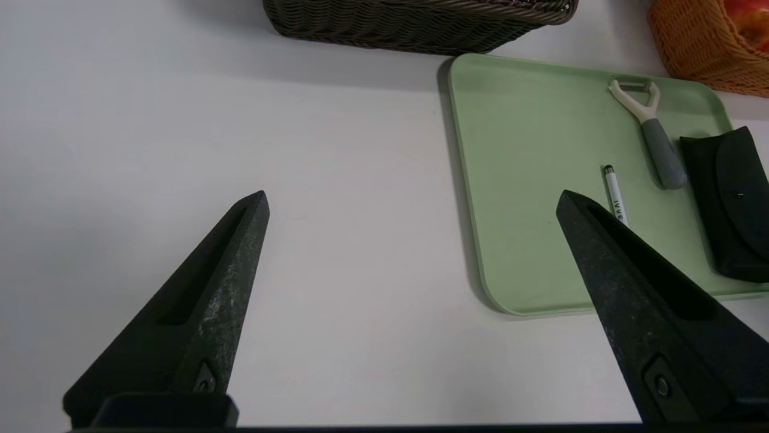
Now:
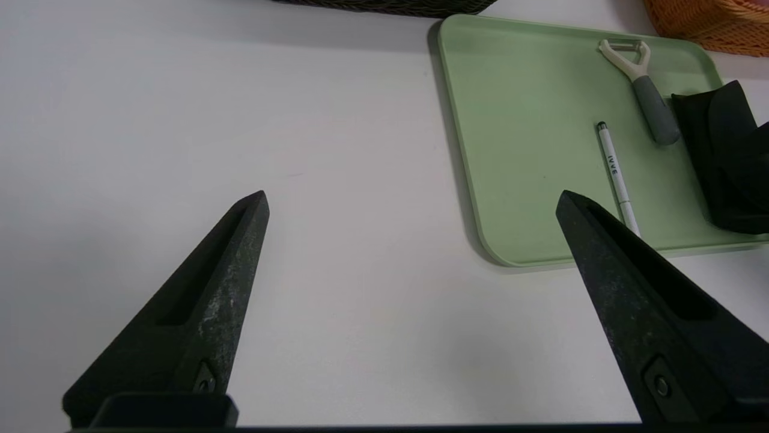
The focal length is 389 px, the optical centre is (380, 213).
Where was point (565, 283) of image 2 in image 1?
[566, 331]
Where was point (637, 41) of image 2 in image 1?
[647, 81]
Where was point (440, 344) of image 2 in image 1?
[437, 392]
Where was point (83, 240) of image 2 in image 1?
[87, 279]
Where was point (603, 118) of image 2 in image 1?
[610, 162]
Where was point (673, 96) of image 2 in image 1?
[681, 139]
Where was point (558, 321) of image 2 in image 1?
[557, 370]
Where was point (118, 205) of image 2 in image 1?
[124, 244]
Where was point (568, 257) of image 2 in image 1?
[570, 304]
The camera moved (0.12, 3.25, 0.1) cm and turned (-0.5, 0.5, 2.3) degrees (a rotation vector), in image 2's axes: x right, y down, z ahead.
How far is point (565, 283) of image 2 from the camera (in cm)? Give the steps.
Same point in image 1: (566, 331)
Lens distortion: small
Without the rotation = (566, 331) rotated by (0.5, -0.5, -2.3) degrees = (566, 319)
Parallax in y = 319 - 283 = 36 px
Pixels from centre = 319 - 213 = 106 px
Depth = (focal length × move down - pixels from centre × move ahead) / parallax = (389 × 3.25 - 106 × 0.1) / 36 = (1264.25 - 10.6) / 36 = 1253.65 / 36 = 34.8 cm
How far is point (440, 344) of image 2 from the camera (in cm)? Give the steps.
Same point in image 1: (437, 392)
Lens distortion: small
Without the rotation = (437, 392) rotated by (0.5, -0.5, -2.3) degrees = (440, 385)
Parallax in y = 385 - 344 = 41 px
Pixels from centre = 385 - 213 = 172 px
Depth = (focal length × move down - pixels from centre × move ahead) / parallax = (389 × 3.25 - 172 × 0.1) / 41 = (1264.25 - 17.2) / 41 = 1247.05 / 41 = 30.4 cm
